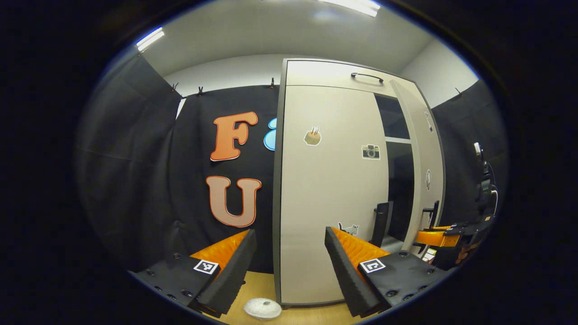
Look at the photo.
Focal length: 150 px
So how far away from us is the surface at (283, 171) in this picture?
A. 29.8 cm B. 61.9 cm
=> A. 29.8 cm
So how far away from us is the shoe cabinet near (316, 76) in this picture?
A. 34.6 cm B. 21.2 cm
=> A. 34.6 cm
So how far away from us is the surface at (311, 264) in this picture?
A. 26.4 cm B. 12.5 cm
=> A. 26.4 cm
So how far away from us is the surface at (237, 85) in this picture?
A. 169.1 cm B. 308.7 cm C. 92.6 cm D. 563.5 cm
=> C. 92.6 cm
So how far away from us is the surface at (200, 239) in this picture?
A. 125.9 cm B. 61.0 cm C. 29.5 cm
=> B. 61.0 cm
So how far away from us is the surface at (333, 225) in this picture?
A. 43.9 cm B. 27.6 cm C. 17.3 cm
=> B. 27.6 cm
